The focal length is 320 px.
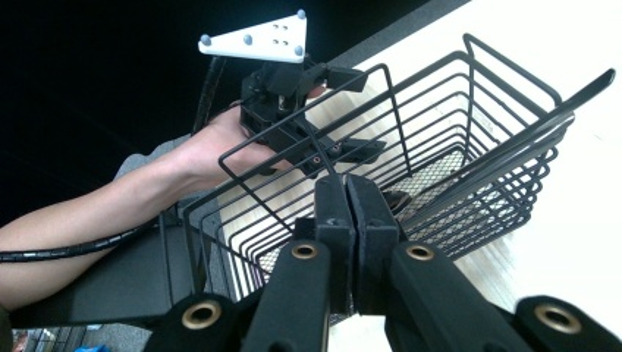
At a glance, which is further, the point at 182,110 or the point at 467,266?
the point at 182,110

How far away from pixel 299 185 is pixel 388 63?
7.36 inches

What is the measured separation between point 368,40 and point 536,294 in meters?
1.196

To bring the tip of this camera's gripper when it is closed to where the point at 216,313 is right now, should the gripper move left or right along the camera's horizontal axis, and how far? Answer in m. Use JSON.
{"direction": "left", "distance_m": 0.026}

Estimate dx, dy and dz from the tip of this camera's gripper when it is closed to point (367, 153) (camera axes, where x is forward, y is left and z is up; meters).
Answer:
(0.160, -0.040, 0.026)

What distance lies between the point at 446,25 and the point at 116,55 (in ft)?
3.216

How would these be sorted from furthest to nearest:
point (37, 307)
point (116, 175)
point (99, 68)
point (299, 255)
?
point (116, 175)
point (99, 68)
point (37, 307)
point (299, 255)

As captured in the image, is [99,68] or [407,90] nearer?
[407,90]

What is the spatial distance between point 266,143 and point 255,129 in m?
0.015

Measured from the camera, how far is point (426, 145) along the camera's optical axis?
314 mm

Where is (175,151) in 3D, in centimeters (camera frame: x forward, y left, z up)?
(29.8, 12.6, 2.2)

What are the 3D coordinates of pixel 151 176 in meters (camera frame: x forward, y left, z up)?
(0.299, 0.149, -0.001)

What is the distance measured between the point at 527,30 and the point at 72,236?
510mm

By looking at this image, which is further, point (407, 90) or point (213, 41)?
point (407, 90)

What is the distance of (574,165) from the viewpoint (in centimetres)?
25.6

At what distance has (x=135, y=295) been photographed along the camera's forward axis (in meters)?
0.299

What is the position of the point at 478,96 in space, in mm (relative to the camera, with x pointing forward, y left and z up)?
(320, -170, 81)

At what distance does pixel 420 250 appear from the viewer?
7.2 cm

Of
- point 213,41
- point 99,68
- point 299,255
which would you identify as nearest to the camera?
point 299,255

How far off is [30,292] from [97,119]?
988mm

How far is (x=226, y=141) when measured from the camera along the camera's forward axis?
29.0cm

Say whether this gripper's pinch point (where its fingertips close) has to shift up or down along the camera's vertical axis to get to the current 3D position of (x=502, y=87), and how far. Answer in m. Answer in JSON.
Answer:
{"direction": "up", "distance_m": 0.054}

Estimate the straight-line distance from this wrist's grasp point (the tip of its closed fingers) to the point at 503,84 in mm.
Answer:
122

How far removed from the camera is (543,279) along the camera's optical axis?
0.743ft

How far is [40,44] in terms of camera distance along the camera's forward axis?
885 millimetres

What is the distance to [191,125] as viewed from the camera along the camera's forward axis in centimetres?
128.6

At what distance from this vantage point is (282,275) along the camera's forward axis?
0.064m
